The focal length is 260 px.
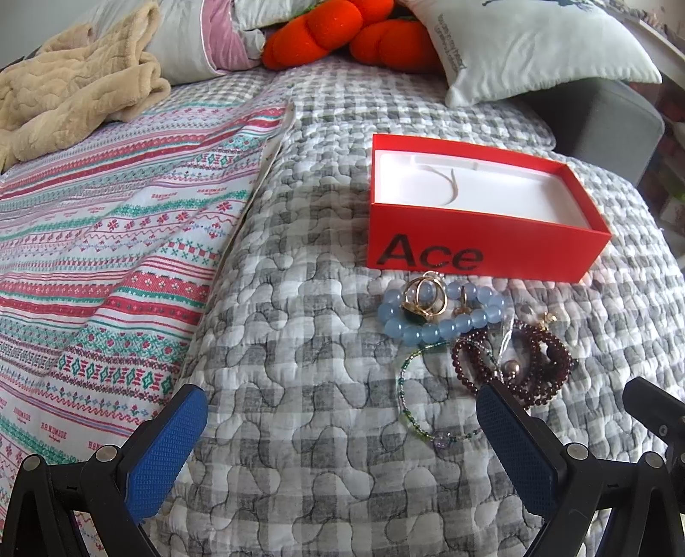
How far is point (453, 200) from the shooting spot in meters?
0.21

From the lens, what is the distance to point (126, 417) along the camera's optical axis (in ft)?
0.64

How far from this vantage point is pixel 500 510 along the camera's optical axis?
0.12 m

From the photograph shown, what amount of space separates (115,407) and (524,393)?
30.3cm

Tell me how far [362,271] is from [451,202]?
0.08m

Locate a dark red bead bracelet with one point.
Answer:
(552, 368)

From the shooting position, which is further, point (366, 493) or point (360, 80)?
point (360, 80)

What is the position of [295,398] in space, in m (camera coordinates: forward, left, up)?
(0.166, 0.026, -0.061)

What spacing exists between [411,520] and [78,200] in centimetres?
63.0

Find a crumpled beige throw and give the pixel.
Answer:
(72, 94)

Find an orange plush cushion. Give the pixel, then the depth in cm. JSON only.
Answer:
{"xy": [342, 34], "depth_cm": 52.5}

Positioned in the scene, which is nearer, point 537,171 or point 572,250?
point 572,250

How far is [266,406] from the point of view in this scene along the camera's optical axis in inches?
6.45

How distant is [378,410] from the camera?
160 mm

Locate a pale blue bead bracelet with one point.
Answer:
(428,330)

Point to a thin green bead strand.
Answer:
(407, 406)

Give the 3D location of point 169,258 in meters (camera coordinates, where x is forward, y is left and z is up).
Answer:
(0.279, 0.173, 0.030)

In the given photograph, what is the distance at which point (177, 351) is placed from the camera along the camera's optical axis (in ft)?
0.80

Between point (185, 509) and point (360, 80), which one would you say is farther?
point (360, 80)

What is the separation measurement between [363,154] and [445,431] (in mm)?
267

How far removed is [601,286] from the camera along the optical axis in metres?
0.21

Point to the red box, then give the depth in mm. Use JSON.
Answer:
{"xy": [483, 253], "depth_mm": 199}

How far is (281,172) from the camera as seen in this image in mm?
310
